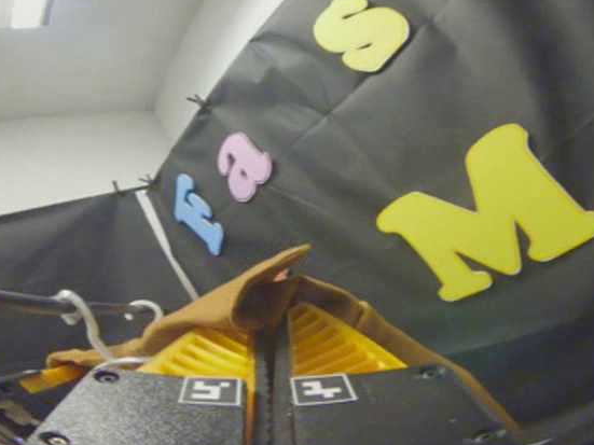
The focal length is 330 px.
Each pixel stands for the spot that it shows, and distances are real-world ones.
* **pixel x=334, y=328 to pixel x=353, y=53 straight line:** 58.8 cm
* **estimated depth of pixel x=414, y=214:** 58.7 cm
* **pixel x=447, y=320 distance to camera:** 63.0 cm
* **z offset pixel x=353, y=53 from pixel x=334, y=328:** 41.8 cm
* **measured distance pixel x=447, y=320 to pixel x=410, y=242:** 23.2 cm
